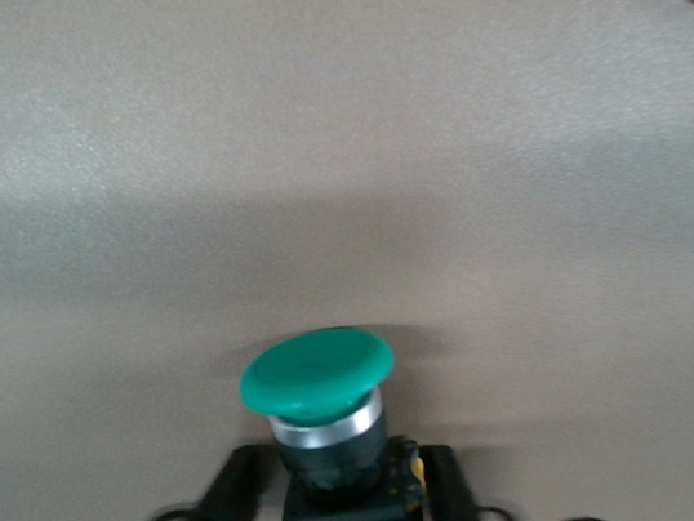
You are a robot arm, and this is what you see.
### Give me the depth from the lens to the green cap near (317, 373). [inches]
~5 inches.

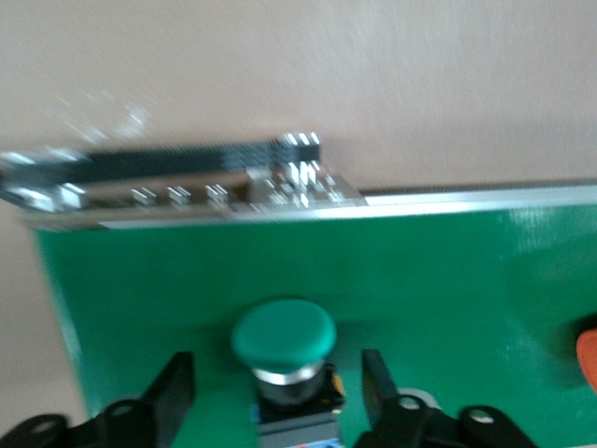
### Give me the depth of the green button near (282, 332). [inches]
~6 inches.

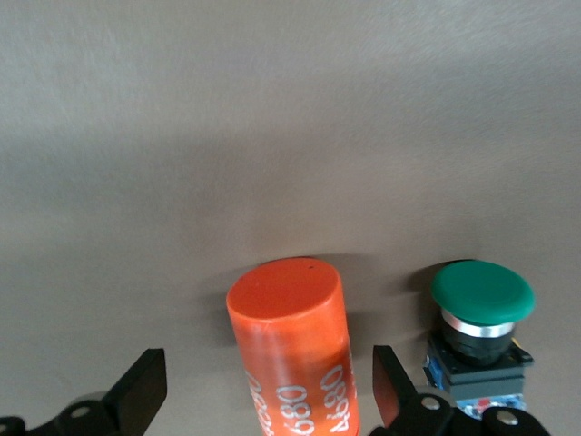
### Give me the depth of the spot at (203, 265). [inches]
~6 inches.

